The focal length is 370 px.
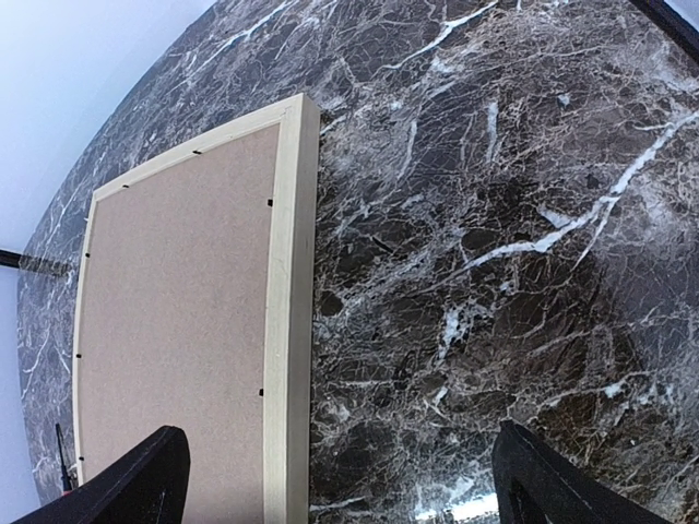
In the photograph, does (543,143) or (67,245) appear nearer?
(543,143)

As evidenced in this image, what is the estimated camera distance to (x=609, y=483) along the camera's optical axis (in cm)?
13.2

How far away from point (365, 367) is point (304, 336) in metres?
0.043

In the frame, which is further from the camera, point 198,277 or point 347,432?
point 198,277

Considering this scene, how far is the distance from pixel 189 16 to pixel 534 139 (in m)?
0.516

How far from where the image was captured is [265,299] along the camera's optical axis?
0.765 ft

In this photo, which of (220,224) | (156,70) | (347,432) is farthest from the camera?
(156,70)

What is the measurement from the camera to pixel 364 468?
20.1 centimetres

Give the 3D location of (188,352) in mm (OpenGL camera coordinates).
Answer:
(-115, -68, -265)

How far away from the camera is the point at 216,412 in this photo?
9.44 inches

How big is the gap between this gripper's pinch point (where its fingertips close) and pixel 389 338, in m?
0.121

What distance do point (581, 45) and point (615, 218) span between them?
4.68 inches

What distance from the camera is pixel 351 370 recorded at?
0.718ft

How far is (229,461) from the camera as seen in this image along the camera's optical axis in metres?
0.226

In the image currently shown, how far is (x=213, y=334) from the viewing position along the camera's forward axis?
254 millimetres

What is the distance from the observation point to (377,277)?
0.728 feet

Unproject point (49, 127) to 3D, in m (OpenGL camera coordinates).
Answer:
(-0.515, 0.241, -0.496)

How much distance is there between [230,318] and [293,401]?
0.240ft

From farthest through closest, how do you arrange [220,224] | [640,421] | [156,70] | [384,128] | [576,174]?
[156,70], [220,224], [384,128], [576,174], [640,421]

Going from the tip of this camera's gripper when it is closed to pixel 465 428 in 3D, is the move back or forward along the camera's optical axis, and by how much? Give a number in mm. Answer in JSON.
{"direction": "forward", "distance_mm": 85}

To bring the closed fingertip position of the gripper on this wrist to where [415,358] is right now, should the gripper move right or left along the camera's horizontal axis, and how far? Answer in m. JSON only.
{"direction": "right", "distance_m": 0.042}

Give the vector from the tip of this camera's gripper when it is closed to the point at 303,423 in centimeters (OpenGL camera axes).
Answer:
(-2.3, -4.9, -12.6)

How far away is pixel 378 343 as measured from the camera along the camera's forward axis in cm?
21.4

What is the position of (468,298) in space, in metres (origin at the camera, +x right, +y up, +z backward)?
(0.069, -0.019, -0.193)

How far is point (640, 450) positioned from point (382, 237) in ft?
0.629

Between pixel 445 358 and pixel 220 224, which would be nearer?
pixel 445 358

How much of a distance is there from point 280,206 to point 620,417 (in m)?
0.233
